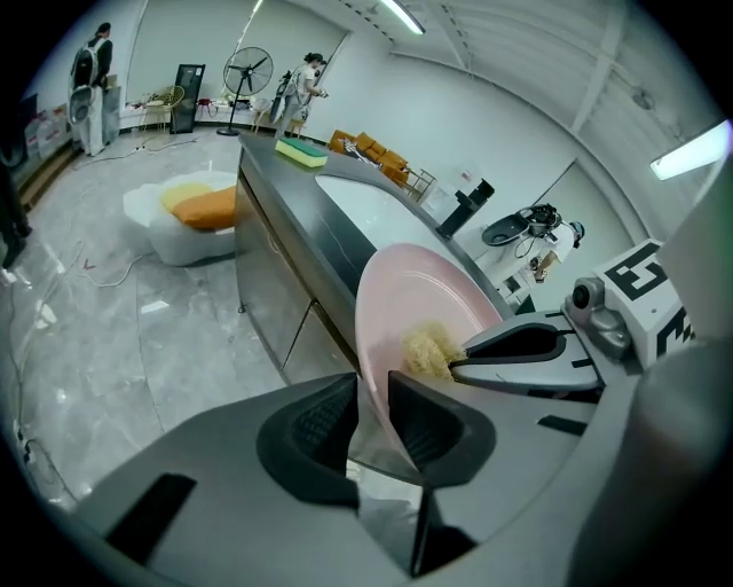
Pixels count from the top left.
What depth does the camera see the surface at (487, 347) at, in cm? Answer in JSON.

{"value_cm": 12.0}

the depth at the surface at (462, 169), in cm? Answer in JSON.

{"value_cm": 215.5}

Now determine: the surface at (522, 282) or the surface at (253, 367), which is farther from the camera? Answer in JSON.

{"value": "surface at (522, 282)"}

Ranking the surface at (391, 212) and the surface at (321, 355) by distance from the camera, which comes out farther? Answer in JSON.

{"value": "surface at (391, 212)"}

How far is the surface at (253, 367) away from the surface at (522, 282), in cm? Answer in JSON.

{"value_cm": 262.8}

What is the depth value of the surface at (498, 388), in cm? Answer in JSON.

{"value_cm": 8.6}

